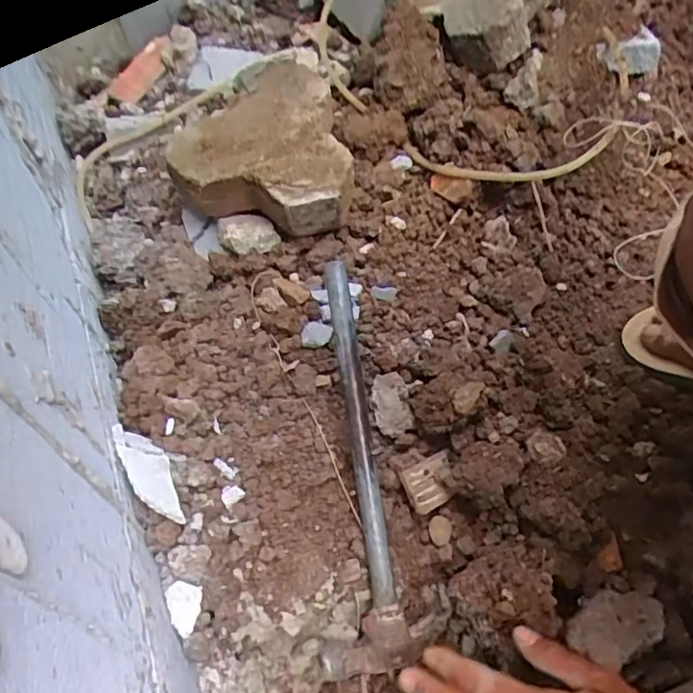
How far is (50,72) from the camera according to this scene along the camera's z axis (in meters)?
1.00

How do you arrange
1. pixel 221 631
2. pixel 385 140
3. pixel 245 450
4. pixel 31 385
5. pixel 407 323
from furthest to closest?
1. pixel 385 140
2. pixel 407 323
3. pixel 245 450
4. pixel 221 631
5. pixel 31 385

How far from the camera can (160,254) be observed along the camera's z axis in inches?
25.05

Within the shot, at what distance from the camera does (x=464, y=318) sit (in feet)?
2.00

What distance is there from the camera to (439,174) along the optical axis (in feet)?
2.26

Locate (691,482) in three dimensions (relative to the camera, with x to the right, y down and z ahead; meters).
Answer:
(0.296, 0.116, 0.511)

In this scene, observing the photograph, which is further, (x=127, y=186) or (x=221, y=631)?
(x=127, y=186)

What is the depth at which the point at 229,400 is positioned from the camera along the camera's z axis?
52.4 cm

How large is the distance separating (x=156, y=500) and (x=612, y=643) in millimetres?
365

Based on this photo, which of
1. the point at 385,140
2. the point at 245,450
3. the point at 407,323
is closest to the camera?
the point at 245,450

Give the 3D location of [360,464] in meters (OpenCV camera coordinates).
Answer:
(0.011, 0.097, 0.492)

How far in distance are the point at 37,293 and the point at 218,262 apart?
0.23 meters

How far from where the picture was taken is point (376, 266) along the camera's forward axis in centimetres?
63.3

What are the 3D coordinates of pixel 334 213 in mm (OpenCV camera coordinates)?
(-13, -139, 623)

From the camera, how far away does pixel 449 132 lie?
70.0cm

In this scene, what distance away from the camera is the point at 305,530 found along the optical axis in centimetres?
49.1

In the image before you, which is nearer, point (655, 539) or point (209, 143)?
point (655, 539)

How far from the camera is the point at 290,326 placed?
0.56 metres

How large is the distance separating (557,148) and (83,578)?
65.5cm

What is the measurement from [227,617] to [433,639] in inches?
6.57

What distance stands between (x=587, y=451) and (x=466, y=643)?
0.19 meters

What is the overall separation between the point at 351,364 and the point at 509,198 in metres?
0.31

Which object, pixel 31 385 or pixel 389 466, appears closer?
pixel 31 385
